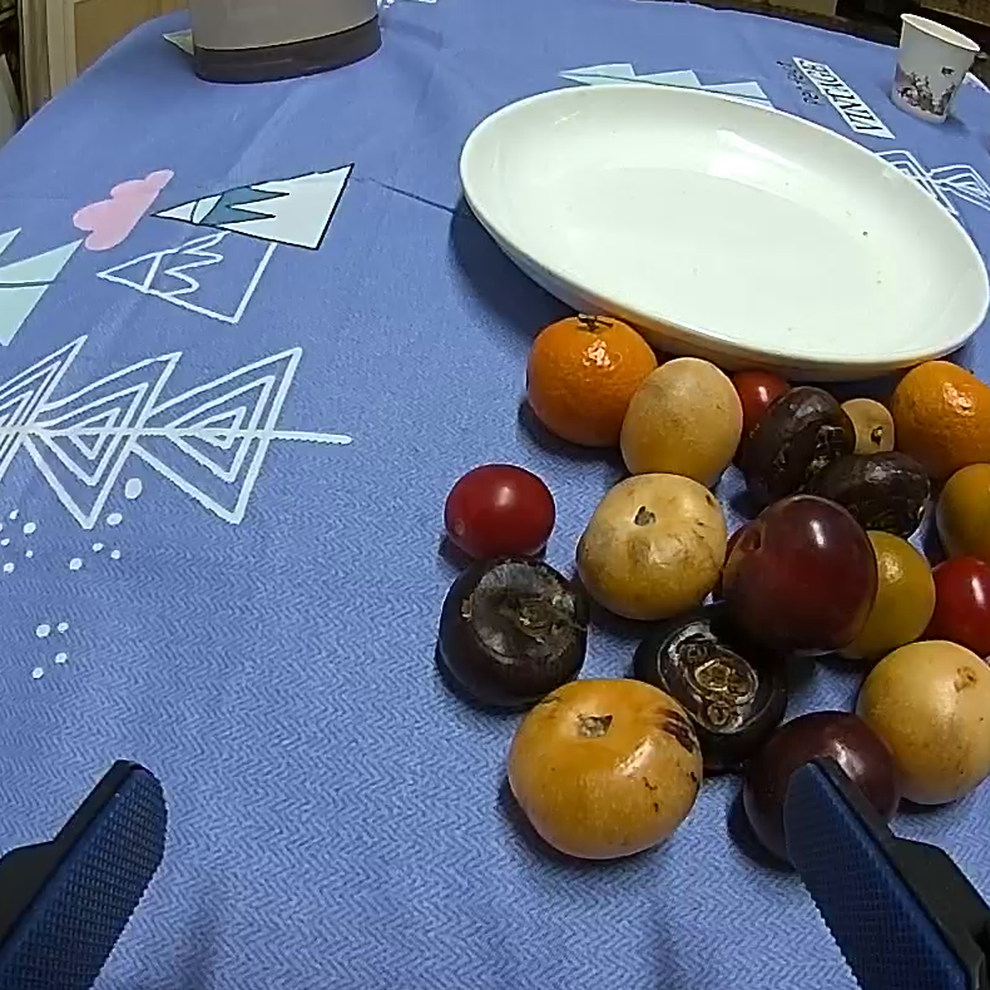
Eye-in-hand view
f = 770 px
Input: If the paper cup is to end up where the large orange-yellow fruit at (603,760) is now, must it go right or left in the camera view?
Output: left
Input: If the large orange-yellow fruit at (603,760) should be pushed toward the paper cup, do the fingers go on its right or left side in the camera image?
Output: left
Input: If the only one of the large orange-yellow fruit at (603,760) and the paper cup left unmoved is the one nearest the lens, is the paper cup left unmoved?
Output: no
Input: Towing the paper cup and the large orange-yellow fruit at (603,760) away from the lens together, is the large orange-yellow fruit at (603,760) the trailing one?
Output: yes
